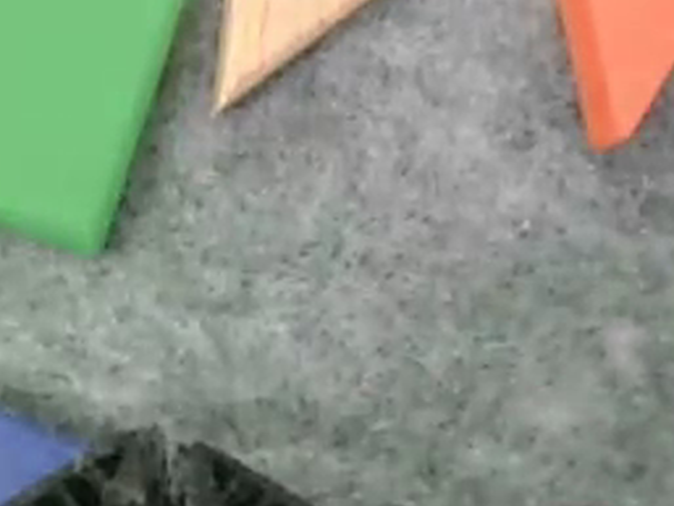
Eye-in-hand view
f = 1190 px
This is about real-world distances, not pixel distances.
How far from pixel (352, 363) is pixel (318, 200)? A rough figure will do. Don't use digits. Two centimetres
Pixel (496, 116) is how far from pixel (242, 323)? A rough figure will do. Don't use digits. Four centimetres
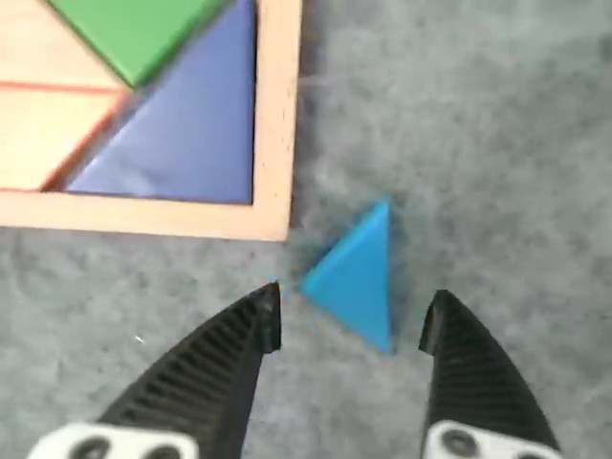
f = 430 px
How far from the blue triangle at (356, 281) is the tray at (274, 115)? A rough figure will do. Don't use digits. Five centimetres
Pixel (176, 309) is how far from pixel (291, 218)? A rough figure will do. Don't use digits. Five centimetres
